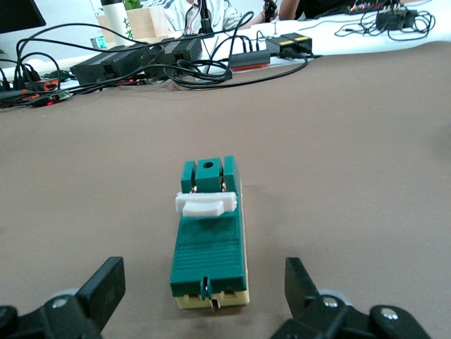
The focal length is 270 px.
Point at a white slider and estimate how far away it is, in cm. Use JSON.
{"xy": [192, 204], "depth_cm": 17.1}
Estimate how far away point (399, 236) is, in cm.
19.0
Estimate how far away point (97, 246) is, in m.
0.226
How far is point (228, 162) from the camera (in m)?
0.213
